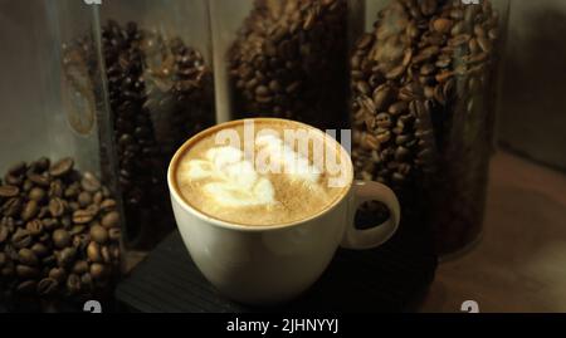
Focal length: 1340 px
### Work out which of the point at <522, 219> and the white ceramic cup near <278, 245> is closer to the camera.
the white ceramic cup near <278, 245>

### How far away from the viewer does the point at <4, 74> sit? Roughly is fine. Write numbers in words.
seventy-six centimetres

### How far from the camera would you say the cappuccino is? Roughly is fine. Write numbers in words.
seventy-two centimetres

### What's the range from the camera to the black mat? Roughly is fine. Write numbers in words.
seventy-three centimetres

